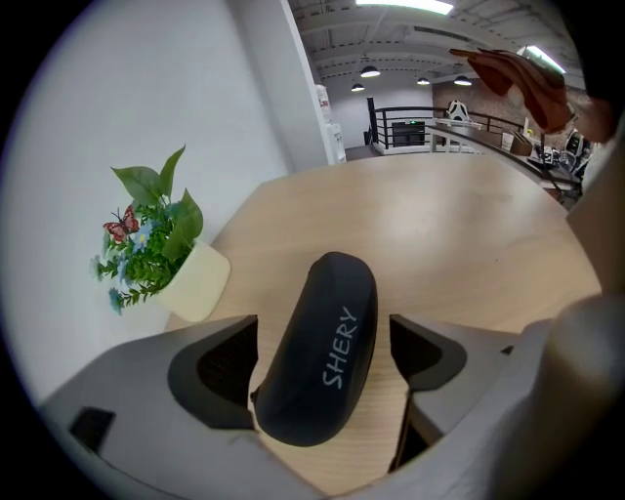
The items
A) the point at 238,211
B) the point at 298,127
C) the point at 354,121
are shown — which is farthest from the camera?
the point at 354,121

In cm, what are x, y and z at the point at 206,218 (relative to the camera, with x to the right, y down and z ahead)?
(-29.8, -7.6, 34.7)

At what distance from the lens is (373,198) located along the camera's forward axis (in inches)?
10.80

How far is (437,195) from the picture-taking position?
0.752 feet

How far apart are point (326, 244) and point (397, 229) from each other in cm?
11.2

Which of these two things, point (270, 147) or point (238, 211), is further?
point (270, 147)

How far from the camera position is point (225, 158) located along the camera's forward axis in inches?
15.91

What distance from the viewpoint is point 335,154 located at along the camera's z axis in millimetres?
1418

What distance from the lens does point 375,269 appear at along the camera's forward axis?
174 mm

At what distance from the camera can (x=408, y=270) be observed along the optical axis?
0.517 feet

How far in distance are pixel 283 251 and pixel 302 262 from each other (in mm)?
46

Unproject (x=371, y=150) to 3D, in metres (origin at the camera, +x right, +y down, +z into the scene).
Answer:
(1.363, -2.316, 3.088)

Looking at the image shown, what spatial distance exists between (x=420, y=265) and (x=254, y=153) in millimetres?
705

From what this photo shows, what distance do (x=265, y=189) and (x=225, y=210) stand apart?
16.2 cm

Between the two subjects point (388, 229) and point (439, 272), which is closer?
point (439, 272)

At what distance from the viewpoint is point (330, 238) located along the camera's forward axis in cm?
23.2

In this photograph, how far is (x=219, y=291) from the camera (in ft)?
0.69

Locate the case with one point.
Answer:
(324, 342)
